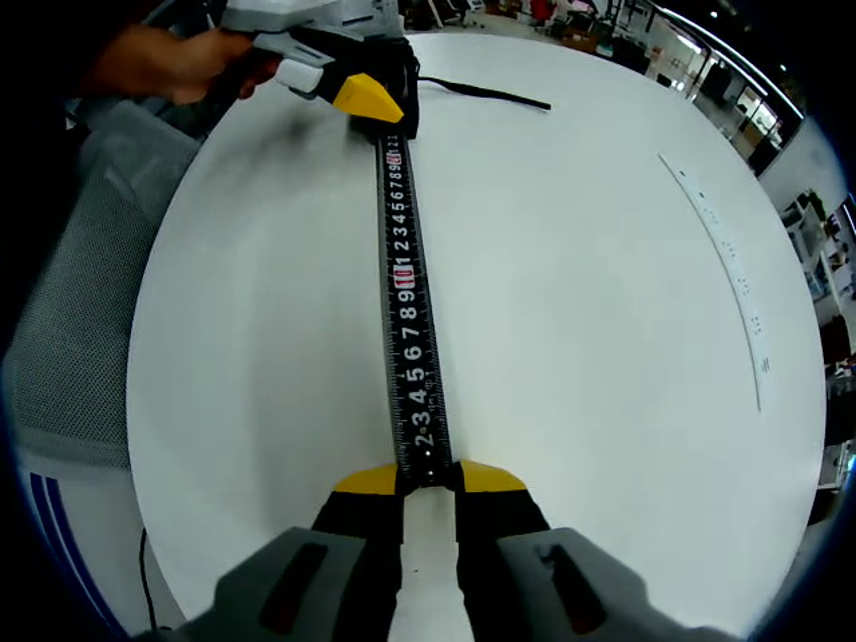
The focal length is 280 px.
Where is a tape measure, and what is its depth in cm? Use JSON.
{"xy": [417, 404], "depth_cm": 11.7}
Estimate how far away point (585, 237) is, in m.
0.16
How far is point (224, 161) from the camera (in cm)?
20.5
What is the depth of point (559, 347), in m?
0.14
